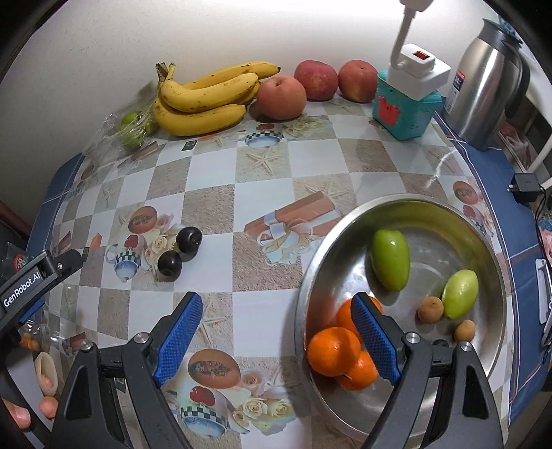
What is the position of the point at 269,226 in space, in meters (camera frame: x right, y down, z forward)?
(-0.005, -0.011, 0.211)

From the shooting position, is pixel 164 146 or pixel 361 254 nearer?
pixel 361 254

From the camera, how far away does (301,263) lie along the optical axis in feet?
0.63

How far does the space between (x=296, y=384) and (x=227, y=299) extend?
100 millimetres

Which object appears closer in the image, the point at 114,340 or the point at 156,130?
the point at 114,340

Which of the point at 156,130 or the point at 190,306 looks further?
the point at 156,130

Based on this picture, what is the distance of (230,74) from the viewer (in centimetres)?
25.2

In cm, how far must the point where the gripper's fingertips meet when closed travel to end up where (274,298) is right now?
5.7

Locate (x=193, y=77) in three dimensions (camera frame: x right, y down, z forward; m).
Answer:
(-0.156, -0.306, 0.298)

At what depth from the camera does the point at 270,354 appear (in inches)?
6.44

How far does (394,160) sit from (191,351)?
12.49 inches

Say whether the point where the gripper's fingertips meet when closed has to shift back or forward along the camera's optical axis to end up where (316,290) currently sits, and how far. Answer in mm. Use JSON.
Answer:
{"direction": "forward", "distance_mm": 28}

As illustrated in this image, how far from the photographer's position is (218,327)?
0.585 ft

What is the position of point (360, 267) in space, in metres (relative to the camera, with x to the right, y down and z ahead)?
(0.080, 0.028, 0.184)

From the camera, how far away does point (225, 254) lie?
0.20 meters

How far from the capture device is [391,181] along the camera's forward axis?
0.703 ft

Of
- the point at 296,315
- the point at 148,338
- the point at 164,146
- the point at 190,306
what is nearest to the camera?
the point at 148,338

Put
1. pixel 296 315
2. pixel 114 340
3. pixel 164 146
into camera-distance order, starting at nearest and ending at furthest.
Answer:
pixel 296 315 < pixel 114 340 < pixel 164 146

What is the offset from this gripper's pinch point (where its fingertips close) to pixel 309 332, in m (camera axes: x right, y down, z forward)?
(0.024, 0.034, 0.015)

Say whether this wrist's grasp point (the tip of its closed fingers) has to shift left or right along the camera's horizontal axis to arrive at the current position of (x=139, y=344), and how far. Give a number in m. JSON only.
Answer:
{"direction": "left", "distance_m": 0.054}

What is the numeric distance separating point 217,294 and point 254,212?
9.1 cm

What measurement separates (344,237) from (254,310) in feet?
0.33

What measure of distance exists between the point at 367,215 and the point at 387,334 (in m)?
0.12

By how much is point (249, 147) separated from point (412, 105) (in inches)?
8.63

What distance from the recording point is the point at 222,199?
23.1 centimetres

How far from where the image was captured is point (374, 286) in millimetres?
175

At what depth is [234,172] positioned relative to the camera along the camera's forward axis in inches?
9.58
